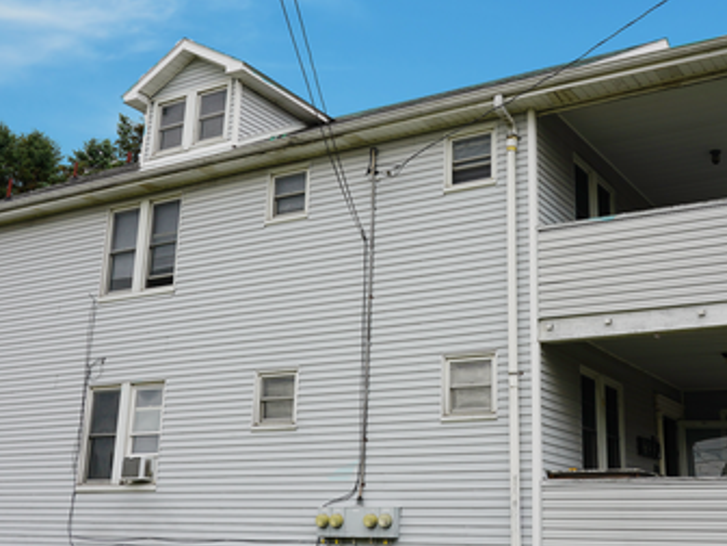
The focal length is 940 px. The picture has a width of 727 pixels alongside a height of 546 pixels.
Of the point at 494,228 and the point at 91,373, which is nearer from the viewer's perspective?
the point at 494,228

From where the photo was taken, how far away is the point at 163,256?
15610 millimetres

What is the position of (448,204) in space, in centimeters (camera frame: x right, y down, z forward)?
(116, -93, 1262)

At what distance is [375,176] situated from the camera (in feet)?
44.0

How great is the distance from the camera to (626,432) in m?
14.5

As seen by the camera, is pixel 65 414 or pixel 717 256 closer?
pixel 717 256

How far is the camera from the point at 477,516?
11290 millimetres

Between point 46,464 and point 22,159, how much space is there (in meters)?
25.2

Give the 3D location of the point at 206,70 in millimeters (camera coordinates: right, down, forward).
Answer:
(-2817, -3645, 16840)

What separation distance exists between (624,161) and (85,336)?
365 inches

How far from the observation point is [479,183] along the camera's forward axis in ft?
40.7

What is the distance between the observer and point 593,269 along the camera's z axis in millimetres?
11229

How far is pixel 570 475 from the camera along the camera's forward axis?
11.0m

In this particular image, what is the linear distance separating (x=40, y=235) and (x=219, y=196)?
162 inches

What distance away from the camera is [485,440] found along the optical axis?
37.6 ft

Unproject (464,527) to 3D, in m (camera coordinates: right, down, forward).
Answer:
(1.21, 3.05, 11.36)

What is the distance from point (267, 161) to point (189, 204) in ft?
5.87

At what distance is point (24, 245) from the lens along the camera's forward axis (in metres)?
17.3

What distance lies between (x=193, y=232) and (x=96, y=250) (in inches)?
85.2

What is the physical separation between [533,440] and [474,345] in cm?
144

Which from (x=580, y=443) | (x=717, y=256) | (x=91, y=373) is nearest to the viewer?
(x=717, y=256)

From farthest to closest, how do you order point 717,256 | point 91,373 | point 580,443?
point 91,373
point 580,443
point 717,256
